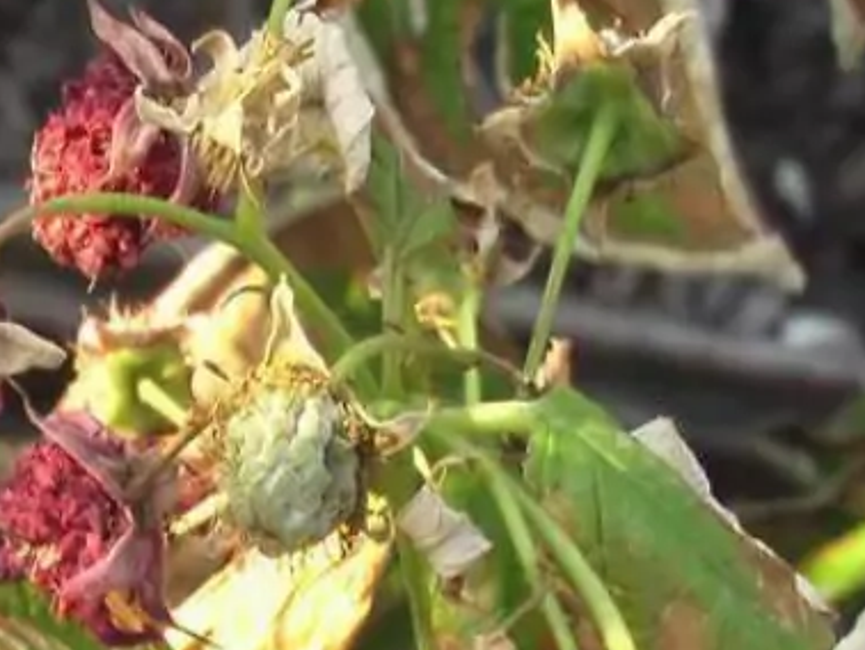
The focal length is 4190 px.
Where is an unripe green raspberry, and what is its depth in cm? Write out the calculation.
Position in the image: (291, 463)
Edge pixels: (289, 550), (294, 371)
Size in pixels = sqrt((294 - 289)**2 + (550 - 371)**2) = 179 px
Physical size ~ 1.3 cm
Distance from the camera = focal length * physical size / size in pixels = 4190 * 1.3 / 179 = 30.4 cm
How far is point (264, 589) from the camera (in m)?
0.353
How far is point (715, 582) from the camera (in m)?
0.306
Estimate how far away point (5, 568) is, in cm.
32.0
